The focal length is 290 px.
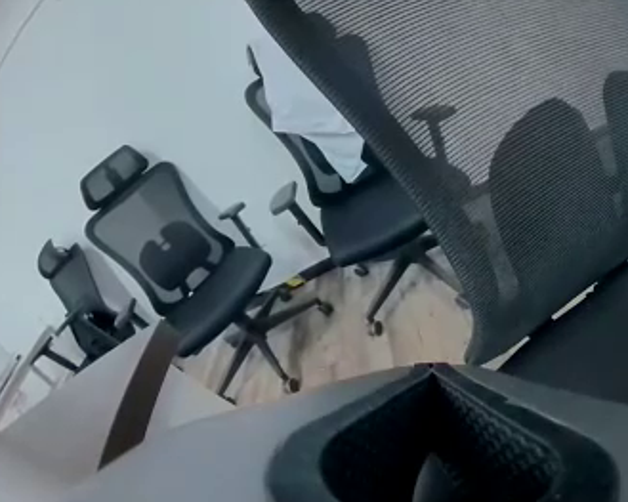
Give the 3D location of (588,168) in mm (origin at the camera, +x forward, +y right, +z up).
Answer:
(196, 271, 83)

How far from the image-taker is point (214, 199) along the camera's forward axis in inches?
59.60

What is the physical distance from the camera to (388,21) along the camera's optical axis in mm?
193

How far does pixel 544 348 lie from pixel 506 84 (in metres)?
0.341

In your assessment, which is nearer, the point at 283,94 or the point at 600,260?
the point at 600,260

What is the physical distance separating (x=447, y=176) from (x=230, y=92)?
1.283 m

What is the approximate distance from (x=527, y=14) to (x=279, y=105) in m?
0.973

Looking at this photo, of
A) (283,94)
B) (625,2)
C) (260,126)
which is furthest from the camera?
(260,126)

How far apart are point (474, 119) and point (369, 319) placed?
100.1 centimetres

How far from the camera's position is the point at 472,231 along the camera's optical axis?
0.230m

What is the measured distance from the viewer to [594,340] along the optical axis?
0.828ft

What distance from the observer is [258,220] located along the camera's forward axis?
1552mm

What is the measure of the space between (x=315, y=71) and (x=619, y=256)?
0.414 m

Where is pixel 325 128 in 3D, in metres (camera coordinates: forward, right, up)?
(1.065, 0.024, 0.457)

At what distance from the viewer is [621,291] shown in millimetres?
261

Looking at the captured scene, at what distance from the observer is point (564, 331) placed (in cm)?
29.5

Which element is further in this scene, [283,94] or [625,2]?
[283,94]

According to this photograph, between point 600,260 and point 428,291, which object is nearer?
point 600,260

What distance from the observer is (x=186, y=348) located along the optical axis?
1.037 meters

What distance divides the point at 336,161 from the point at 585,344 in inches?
40.85

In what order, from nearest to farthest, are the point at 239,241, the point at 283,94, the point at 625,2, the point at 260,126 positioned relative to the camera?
1. the point at 625,2
2. the point at 283,94
3. the point at 260,126
4. the point at 239,241

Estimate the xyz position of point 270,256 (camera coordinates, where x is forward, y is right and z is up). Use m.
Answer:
(1.179, -0.169, -0.022)

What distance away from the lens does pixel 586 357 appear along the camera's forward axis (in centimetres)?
24.5
